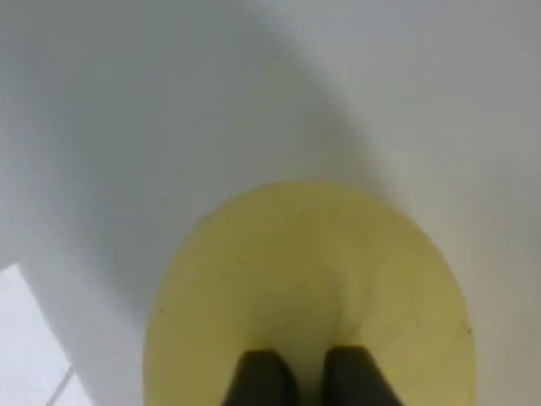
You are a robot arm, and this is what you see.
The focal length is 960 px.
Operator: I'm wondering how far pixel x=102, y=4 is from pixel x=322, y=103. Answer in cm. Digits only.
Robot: 4.4
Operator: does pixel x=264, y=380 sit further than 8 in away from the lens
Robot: No
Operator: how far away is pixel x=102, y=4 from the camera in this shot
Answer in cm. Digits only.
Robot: 17.1
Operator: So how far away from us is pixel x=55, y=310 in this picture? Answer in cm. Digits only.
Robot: 18.2
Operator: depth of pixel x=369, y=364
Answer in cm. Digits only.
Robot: 11.1
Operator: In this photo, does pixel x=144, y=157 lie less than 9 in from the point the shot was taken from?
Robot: Yes
